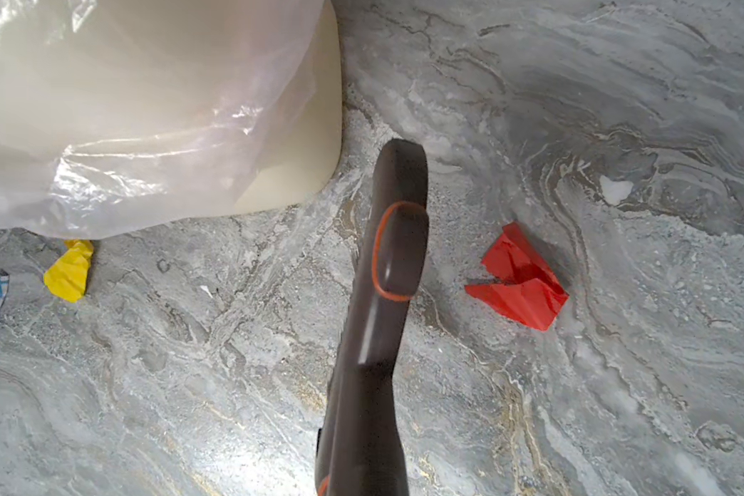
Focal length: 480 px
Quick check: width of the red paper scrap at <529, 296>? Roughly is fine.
6 cm
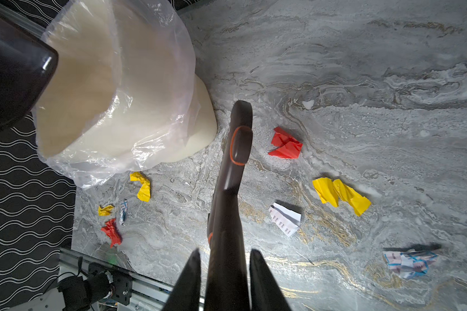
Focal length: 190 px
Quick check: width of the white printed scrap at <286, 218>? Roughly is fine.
4 cm
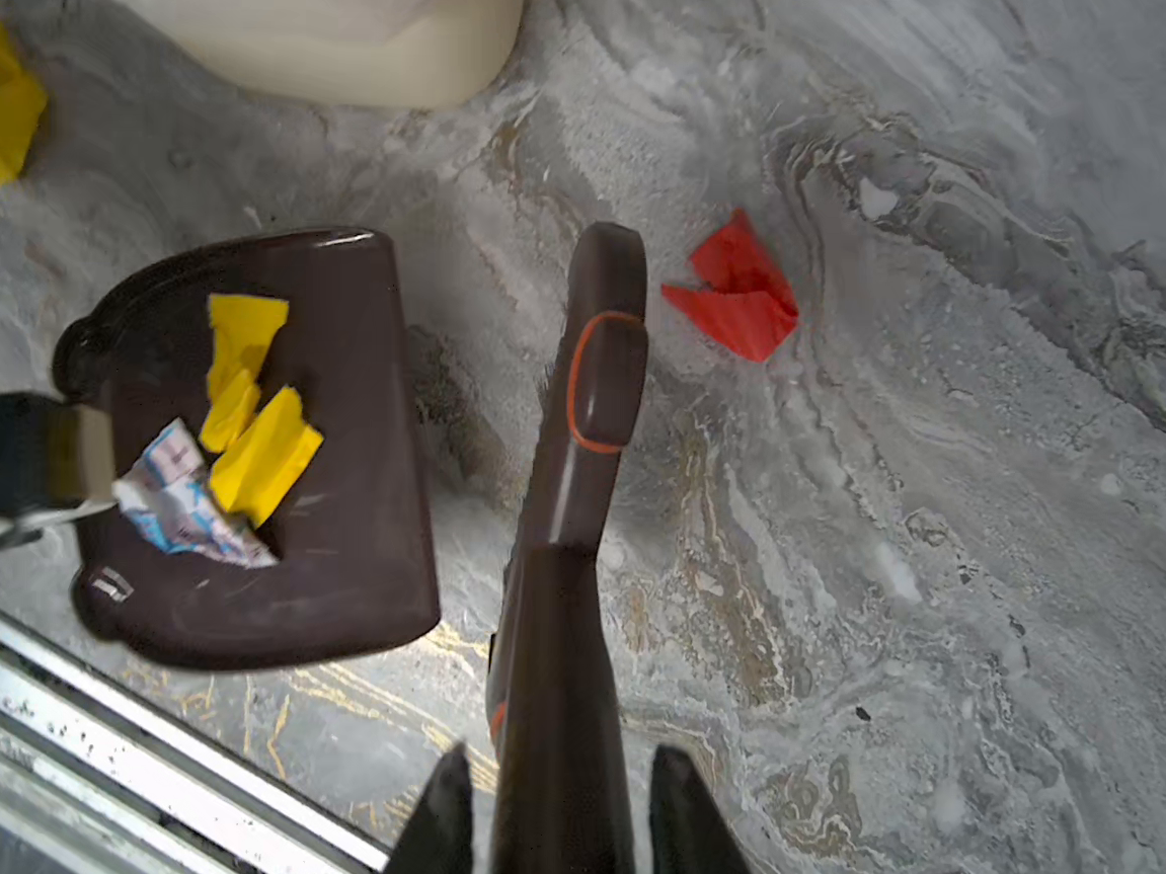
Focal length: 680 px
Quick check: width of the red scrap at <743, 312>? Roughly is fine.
6 cm
